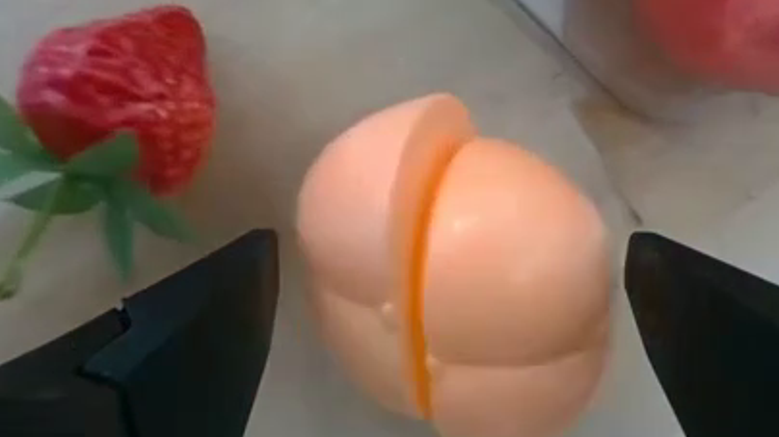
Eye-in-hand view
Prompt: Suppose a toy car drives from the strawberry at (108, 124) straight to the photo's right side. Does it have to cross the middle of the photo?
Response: yes

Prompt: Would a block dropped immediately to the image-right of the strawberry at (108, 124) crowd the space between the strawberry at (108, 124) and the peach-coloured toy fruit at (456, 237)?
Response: yes

